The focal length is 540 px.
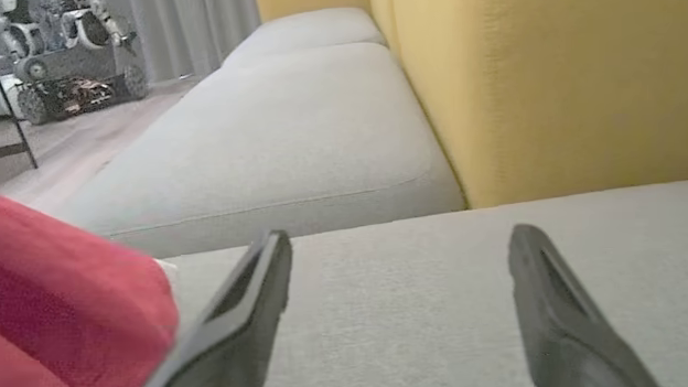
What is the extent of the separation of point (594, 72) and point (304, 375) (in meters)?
0.43

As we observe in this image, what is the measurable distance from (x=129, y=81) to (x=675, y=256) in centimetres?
348.0

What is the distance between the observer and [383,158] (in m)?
0.72

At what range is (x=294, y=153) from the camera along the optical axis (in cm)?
74.9

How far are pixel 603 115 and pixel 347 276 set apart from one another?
1.159ft

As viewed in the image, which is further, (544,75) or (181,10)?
(181,10)

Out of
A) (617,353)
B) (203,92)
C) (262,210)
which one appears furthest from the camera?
(203,92)

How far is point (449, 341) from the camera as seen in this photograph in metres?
0.31

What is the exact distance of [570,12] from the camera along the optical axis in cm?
52.6

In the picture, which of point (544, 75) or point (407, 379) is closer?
point (407, 379)

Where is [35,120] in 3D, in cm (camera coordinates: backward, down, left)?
(-324.5, -41.4, 174.8)

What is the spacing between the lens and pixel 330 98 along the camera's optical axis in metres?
0.98

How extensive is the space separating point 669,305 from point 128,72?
3553 millimetres

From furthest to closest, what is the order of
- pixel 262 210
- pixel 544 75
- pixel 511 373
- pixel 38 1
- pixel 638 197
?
pixel 38 1
pixel 262 210
pixel 544 75
pixel 638 197
pixel 511 373

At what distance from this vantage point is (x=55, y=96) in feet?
10.54

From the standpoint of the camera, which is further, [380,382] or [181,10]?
[181,10]

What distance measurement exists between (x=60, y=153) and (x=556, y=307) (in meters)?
2.76

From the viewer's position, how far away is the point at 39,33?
3502 millimetres

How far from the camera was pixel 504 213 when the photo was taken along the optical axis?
47.0 cm

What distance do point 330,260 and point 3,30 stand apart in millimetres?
3724

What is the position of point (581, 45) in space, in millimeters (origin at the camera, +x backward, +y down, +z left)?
(-537, -152, -243)

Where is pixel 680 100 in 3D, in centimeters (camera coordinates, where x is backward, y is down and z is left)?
(-55.7, -10.1, -36.5)

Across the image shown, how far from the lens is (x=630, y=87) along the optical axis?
550mm
